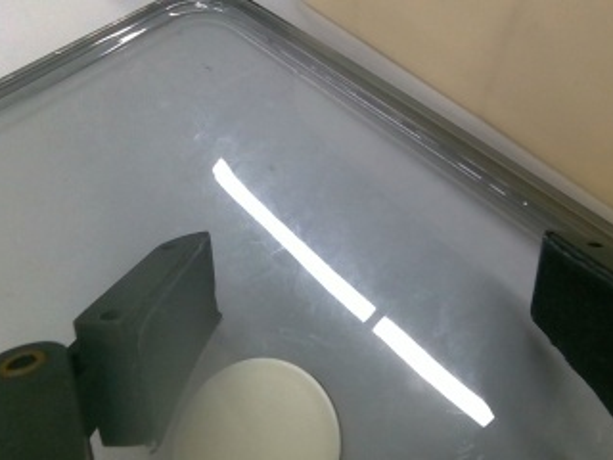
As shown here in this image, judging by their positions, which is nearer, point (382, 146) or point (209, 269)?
point (209, 269)

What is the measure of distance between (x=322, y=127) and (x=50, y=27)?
12.4cm

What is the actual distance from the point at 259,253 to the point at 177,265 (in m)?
0.040

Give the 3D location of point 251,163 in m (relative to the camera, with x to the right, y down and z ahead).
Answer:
(-0.017, -0.021, 0.133)

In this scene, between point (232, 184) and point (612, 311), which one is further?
point (232, 184)

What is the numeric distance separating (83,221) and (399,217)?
0.092m

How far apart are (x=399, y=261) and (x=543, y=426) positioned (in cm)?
5.1

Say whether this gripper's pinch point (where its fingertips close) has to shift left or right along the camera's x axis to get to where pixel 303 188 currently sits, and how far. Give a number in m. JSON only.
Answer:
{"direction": "left", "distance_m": 0.018}

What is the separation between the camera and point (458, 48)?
121mm

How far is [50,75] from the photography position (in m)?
0.160

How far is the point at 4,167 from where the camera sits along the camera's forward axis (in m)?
0.139

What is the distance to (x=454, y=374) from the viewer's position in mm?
97

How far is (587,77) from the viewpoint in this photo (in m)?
0.095

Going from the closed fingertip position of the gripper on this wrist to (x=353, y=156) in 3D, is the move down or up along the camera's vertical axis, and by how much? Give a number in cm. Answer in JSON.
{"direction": "up", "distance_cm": 3.0}

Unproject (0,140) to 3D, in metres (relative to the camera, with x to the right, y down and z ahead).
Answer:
(-0.100, -0.029, 0.145)

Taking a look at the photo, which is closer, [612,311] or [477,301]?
[612,311]

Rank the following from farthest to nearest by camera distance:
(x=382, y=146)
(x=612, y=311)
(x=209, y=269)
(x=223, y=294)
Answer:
(x=382, y=146) > (x=223, y=294) > (x=209, y=269) > (x=612, y=311)

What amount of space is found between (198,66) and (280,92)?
3.5cm

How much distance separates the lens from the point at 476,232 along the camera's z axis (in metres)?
0.115

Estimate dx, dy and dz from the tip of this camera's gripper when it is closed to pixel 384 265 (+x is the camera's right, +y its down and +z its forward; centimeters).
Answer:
(0.4, 0.3, 0.1)

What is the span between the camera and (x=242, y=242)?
0.119 m

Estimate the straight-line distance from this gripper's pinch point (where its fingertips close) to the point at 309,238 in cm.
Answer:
1.8

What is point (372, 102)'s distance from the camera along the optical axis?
14.2 cm

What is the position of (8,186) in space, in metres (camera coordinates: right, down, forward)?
(-0.091, -0.013, 0.135)

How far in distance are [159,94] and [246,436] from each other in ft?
0.383

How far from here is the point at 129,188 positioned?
13.1cm

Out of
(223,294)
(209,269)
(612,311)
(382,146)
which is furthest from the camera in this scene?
(382,146)
